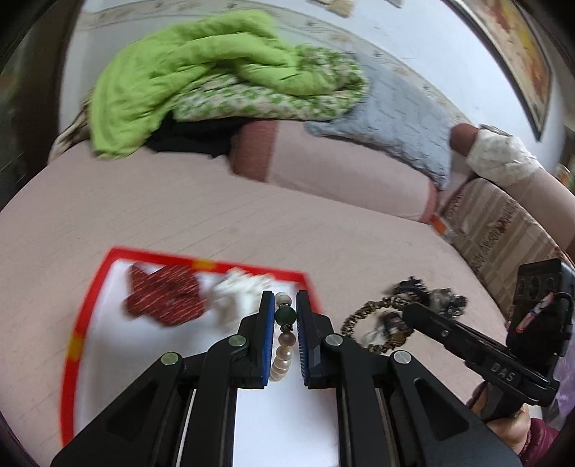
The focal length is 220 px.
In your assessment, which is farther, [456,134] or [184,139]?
[456,134]

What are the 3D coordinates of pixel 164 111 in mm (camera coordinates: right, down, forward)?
(-333, -353, 460)

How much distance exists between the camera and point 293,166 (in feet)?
1.92

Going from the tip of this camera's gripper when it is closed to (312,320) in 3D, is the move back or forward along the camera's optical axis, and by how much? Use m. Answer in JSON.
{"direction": "back", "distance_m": 0.037}

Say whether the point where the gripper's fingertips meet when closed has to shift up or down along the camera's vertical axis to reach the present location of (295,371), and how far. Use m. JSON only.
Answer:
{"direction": "down", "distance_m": 0.105}

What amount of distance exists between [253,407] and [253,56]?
2.343ft

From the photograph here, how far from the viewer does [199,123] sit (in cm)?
50.3

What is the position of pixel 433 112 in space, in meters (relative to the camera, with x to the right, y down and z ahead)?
(0.619, -0.535, 0.654)

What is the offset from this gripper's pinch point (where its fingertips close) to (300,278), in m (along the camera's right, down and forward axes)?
(0.021, 0.017, 0.171)

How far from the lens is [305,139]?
56.6 cm

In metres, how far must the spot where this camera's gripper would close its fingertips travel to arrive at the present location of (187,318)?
0.12

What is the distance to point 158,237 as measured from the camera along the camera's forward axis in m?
0.29

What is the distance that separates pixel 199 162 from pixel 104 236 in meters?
0.33

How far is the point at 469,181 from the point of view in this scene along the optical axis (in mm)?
675

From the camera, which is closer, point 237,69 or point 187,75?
point 187,75

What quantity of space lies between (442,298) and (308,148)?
1.625 feet

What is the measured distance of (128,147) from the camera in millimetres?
408

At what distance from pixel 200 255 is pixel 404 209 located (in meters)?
0.72

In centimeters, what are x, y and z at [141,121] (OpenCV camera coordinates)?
(-36.1, -29.5, 40.4)

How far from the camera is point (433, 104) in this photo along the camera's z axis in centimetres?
65.4

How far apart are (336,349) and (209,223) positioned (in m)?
0.33

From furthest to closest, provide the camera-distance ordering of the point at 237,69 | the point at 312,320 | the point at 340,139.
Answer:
the point at 340,139 → the point at 237,69 → the point at 312,320

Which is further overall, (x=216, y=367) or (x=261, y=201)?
(x=261, y=201)

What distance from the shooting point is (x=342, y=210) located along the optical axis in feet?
1.94

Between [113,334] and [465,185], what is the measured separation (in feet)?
3.71

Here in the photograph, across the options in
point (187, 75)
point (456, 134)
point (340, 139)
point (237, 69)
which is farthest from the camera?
point (456, 134)

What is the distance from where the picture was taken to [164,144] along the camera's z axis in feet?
1.57
